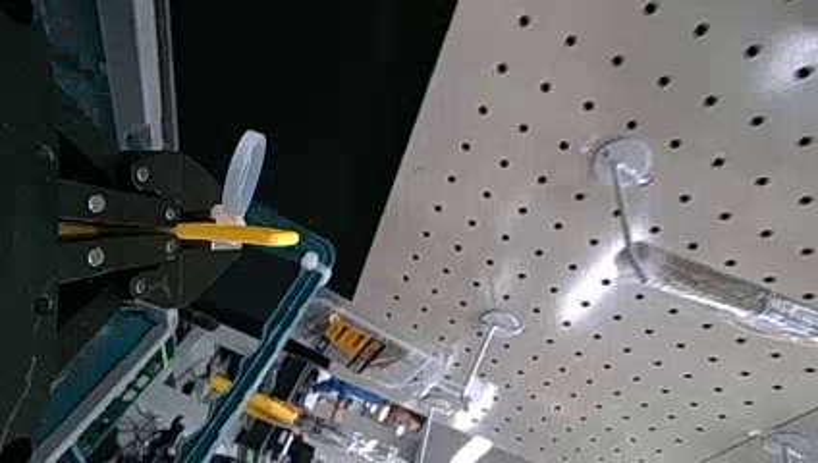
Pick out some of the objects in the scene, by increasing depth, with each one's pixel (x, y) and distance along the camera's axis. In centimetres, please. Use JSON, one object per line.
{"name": "clear plastic tube", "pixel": [743, 303], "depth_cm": 20.2}
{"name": "metal pegboard hook", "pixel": [620, 164], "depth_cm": 26.7}
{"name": "clear plastic package", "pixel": [328, 325], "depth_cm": 30.3}
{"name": "white pegboard", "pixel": [494, 201], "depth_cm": 31.3}
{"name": "metal pegboard hook", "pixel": [498, 325], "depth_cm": 38.4}
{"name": "yellow handled tool", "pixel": [265, 408], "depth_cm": 41.5}
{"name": "metal pegboard hook", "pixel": [435, 404], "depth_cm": 48.9}

